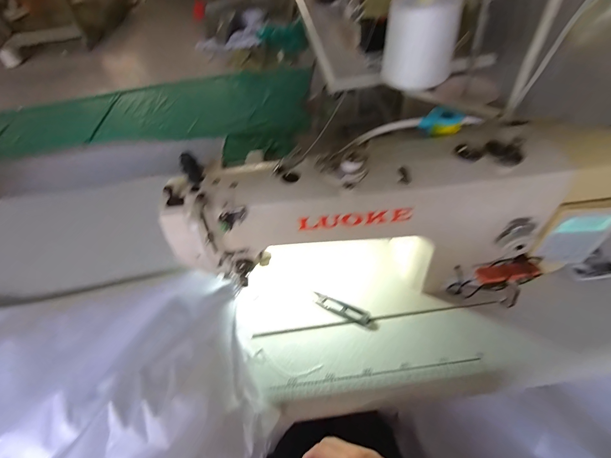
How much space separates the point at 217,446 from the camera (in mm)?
380

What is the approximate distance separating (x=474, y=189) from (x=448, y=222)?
0.050 meters

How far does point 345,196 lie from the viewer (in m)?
0.339

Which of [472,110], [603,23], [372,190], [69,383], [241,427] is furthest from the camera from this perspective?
[472,110]

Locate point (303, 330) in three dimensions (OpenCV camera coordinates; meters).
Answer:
(-0.002, 0.152, 0.467)

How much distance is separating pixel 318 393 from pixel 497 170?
0.345 meters

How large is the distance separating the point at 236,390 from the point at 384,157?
344mm

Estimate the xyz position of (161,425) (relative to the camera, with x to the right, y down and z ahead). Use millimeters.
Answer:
(-184, 250, 399)

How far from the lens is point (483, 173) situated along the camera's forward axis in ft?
1.092

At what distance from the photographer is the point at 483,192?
34.0cm

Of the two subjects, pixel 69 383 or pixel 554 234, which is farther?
pixel 69 383

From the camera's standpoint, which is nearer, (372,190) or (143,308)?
(372,190)

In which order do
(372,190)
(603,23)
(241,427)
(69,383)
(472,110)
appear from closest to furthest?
(372,190) < (241,427) < (69,383) < (603,23) < (472,110)

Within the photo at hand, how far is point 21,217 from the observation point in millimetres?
730

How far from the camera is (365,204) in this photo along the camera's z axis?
341 millimetres

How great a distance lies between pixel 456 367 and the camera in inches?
16.35

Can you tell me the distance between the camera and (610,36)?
1.726 feet

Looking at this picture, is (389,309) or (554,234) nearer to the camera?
(554,234)

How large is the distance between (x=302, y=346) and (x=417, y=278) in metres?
0.196

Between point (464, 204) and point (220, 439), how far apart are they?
40.0cm

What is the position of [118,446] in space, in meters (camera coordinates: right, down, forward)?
(-0.238, 0.277, 0.399)

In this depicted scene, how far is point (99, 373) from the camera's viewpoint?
44.1 centimetres

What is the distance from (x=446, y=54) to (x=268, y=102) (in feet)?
6.820
